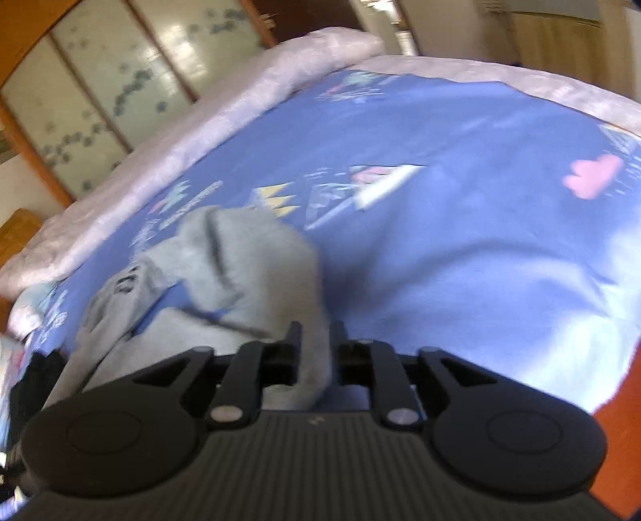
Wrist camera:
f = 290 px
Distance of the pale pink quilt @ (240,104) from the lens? Approximately 82.4 centimetres
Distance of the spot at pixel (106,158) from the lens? Approximately 174.2 centimetres
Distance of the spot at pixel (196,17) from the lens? Approximately 150.0 centimetres
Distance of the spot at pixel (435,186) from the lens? Approximately 33.6 centimetres
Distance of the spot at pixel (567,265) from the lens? Approximately 18.8 centimetres
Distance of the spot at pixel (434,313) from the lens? Approximately 23.1 centimetres
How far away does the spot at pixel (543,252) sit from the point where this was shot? Approximately 20.9 centimetres
